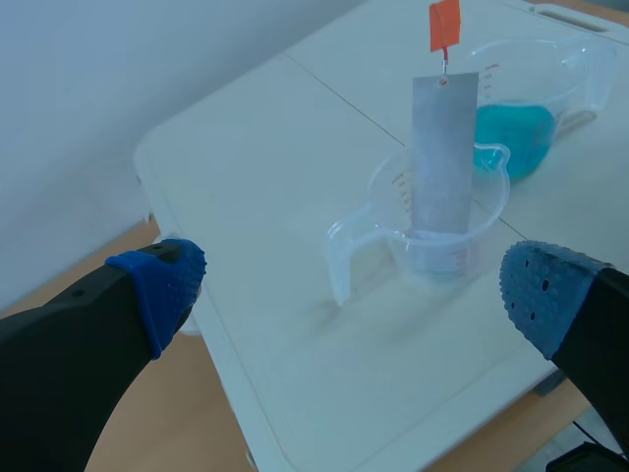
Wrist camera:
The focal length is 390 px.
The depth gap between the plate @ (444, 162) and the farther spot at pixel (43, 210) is 43.1 cm.
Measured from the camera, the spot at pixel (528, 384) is 26.8 cm away.
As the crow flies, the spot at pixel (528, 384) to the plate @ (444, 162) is 16.9 cm.
